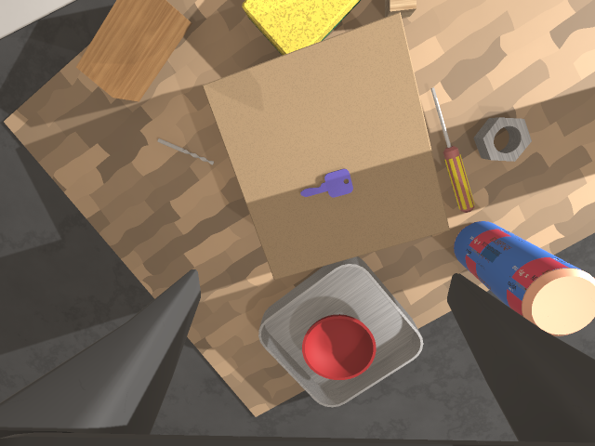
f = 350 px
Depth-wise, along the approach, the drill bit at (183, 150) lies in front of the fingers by 23.4 cm.
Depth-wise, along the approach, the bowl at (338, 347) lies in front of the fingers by 18.5 cm.
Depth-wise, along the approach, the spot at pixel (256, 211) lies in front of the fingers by 13.8 cm.
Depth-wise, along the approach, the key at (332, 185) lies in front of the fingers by 13.7 cm.
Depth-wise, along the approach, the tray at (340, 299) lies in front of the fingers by 19.9 cm.
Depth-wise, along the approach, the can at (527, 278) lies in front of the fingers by 9.2 cm.
